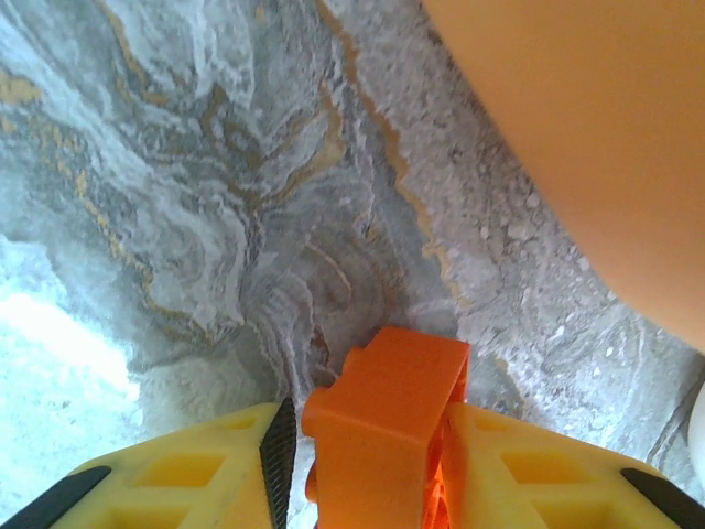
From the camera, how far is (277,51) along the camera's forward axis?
0.239ft

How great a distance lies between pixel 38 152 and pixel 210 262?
0.105 ft

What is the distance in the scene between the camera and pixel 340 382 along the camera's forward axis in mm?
76

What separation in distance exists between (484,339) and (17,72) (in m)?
0.10

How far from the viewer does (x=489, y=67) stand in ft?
0.27

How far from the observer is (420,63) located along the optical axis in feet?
0.26

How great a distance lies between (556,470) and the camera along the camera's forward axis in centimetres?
6.8

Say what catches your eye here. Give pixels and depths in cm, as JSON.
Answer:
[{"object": "orange brick", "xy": [386, 419], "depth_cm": 6.7}]

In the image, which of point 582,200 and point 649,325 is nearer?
point 582,200

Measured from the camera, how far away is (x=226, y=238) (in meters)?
0.08

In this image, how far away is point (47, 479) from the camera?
8.7cm

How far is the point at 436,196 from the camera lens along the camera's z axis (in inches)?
3.55

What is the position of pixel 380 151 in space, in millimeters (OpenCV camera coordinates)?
(4, -22, 84)

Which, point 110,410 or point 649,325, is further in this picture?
point 649,325

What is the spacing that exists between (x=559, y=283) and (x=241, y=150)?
0.266 feet

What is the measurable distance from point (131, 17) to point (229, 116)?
0.02 m

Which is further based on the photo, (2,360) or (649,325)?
(649,325)

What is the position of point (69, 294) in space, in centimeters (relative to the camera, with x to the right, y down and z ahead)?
(-5.1, 0.5, 7.6)
